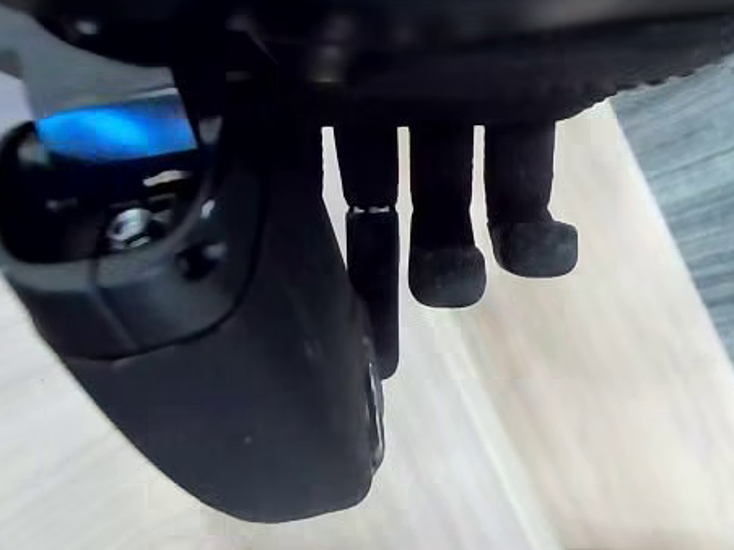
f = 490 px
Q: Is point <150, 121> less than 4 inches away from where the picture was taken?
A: Yes.
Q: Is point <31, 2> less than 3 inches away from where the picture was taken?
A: Yes.
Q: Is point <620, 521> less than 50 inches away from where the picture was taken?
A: Yes.
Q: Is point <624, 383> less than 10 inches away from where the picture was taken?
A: No.
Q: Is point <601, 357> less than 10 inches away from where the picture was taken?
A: No.
